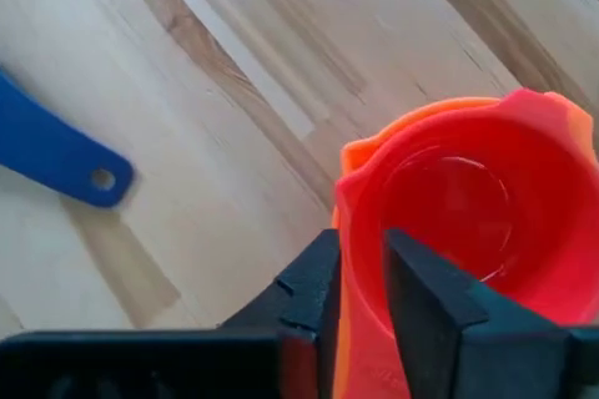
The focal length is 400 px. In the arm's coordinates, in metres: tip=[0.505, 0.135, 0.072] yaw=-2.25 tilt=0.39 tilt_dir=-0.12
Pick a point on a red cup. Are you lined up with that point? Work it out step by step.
Red cup: pixel (476, 175)
Going straight down, the gripper lands at: (373, 234)
Gap right in the image ≈ 0.036 m
Gap up in the image ≈ 0.017 m
Image right, in the arm's axes = (cos(yaw), sin(yaw)) = (cos(-2.25), sin(-2.25)) = (-0.628, -0.778)
Image up, in the arm's axes = (-sin(yaw), cos(yaw)) = (0.778, -0.628)
Move = gap right × image right + gap up × image up = 0.036 × (-0.628, -0.778) + 0.017 × (0.778, -0.628) = (-0.009, -0.039) m
Target = tip + move = (0.505, 0.135) + (-0.009, -0.039) = (0.496, 0.096) m
Length of the move = √((-0.009)² + (-0.039)²) = 0.040 m
Lined up (within 0.02 m)? 0.040 ≥ 0.02, so no
